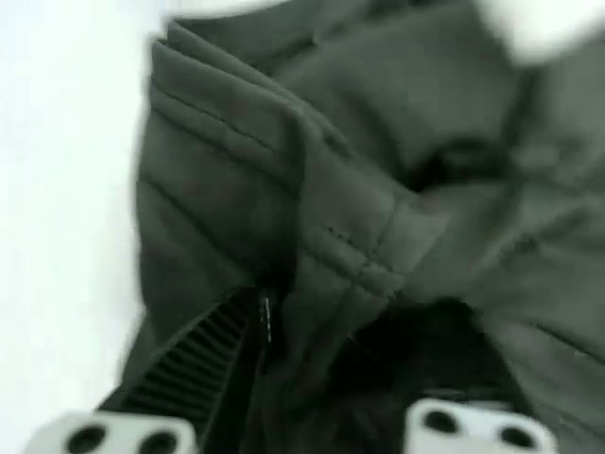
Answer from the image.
(1) From where the camera stands, is the surface at (166, 130) or the surface at (15, 375) closer?
Solution: the surface at (166, 130)
(2) From where the camera stands, is the surface at (177, 108) or the surface at (438, 67) closer?
Solution: the surface at (438, 67)
(3) From where the camera stands, is the surface at (121, 303) or the surface at (426, 140) closer?
Solution: the surface at (426, 140)
(4) From the camera, how far is the surface at (475, 89)? (Unit: centimetres)
Solution: 11.7 centimetres
(5) How far is the surface at (475, 89) from the surface at (426, 140)? (Unit: centimetres)
Solution: 1.8 centimetres
(6) Please estimate how far the surface at (121, 303) lies from the surface at (166, 130). (Unit: centimetres)
Solution: 7.7 centimetres
